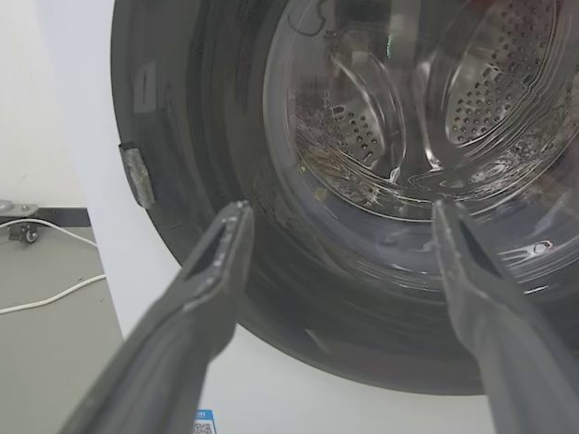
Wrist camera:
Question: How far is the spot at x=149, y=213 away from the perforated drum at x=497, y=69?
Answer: The distance is about 29.4 centimetres.

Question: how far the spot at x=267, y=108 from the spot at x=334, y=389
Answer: Roughly 31.0 centimetres.

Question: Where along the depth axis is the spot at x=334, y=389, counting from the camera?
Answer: Approximately 49.4 centimetres.

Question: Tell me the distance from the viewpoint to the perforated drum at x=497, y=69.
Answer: Looks like 34.3 centimetres.

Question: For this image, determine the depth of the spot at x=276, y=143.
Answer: 35.9 centimetres or so.

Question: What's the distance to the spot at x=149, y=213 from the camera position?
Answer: Close to 36.0 centimetres.

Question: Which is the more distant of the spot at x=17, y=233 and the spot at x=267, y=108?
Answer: The spot at x=17, y=233 is further.

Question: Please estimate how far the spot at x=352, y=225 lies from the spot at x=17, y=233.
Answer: 96.9 centimetres

